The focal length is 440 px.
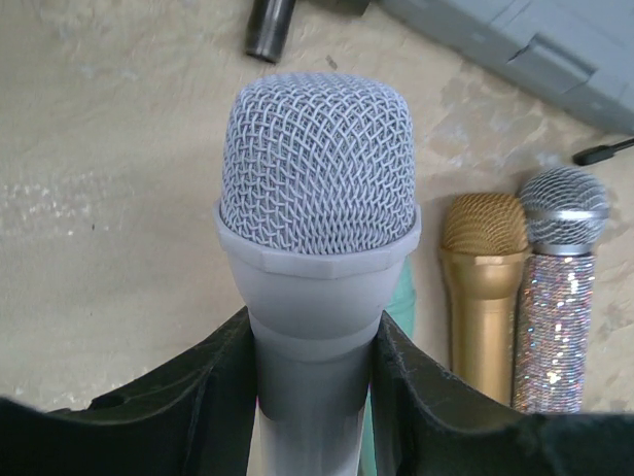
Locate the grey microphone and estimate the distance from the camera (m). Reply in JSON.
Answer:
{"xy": [319, 189], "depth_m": 0.091}

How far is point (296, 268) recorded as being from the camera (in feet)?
0.302

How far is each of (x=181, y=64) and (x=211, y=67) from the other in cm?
1.4

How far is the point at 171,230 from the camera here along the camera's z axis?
8.92 inches

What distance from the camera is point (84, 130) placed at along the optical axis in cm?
21.2

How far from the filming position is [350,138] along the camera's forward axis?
0.091 metres

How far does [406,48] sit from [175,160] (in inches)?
5.52

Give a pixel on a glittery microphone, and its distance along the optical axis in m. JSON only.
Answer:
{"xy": [556, 291], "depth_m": 0.249}

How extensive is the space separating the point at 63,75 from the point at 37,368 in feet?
0.454

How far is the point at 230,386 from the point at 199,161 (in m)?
0.154

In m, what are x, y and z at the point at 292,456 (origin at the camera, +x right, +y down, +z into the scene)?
(-0.007, 0.063, 0.127)

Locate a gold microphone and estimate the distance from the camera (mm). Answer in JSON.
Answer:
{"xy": [483, 281], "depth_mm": 232}

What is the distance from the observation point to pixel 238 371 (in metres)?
0.105

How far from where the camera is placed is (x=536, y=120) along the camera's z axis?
27.5cm

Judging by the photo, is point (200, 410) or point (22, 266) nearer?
point (200, 410)

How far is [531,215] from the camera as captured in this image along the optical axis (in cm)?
24.5

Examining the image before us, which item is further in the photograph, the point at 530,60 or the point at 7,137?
the point at 530,60

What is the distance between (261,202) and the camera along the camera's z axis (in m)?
0.093

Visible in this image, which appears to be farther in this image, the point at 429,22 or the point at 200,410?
the point at 429,22

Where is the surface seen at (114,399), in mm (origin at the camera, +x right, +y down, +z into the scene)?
(-33, 27, 74)
